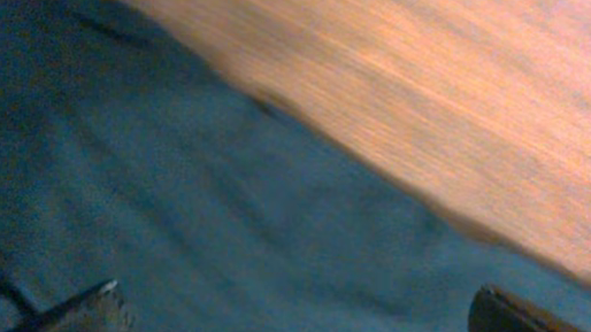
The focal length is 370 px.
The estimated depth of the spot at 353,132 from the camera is 179 mm.
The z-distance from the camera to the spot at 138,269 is 165 mm.
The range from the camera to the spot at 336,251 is 178 mm.
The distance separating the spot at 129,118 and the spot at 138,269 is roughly 66 mm.
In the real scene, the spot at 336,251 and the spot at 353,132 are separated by 57 mm, point to point.
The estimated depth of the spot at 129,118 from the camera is 162 mm.
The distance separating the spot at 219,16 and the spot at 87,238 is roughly 113 mm.
